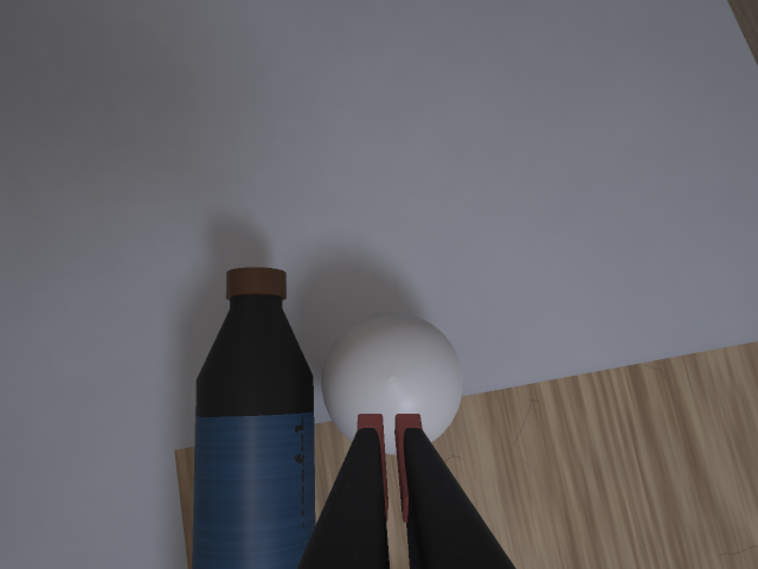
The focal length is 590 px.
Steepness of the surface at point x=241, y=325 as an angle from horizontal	27°
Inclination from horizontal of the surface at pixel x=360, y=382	23°
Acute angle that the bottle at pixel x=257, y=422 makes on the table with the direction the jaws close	88°
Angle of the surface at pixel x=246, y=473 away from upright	85°
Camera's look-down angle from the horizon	80°
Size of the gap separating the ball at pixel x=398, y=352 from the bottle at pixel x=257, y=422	0.5 cm
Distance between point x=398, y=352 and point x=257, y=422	7.0 cm
